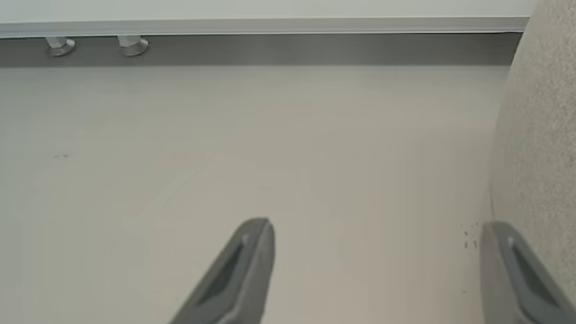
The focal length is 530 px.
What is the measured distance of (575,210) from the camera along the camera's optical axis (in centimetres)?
20.1

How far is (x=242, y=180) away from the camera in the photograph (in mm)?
614

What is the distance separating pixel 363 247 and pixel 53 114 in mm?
467

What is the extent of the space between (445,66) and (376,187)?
234 millimetres

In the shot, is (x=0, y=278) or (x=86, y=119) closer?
(x=0, y=278)

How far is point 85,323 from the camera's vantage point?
1.677ft

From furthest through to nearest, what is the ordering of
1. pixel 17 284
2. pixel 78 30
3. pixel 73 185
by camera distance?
pixel 78 30 > pixel 73 185 > pixel 17 284

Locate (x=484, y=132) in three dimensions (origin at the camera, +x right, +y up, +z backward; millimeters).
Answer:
(235, 37, -609)

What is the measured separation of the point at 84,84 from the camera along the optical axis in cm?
78.6

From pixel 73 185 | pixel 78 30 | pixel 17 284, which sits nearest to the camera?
pixel 17 284

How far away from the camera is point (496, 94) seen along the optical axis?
652 mm

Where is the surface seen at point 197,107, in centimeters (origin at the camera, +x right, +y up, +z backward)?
(-11.4, 7.0, -71.7)

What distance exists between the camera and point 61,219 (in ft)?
2.010

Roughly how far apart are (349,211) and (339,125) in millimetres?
139

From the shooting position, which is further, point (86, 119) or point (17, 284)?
point (86, 119)

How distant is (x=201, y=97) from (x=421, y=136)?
0.983 ft

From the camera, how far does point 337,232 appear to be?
1.779 ft

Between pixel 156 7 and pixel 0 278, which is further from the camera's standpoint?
pixel 156 7

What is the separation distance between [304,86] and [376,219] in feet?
0.798

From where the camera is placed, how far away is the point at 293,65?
0.752 m

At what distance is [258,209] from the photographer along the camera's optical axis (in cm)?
57.7

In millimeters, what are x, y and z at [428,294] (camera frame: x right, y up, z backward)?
(133, -125, -474)

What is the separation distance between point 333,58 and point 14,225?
17.61 inches
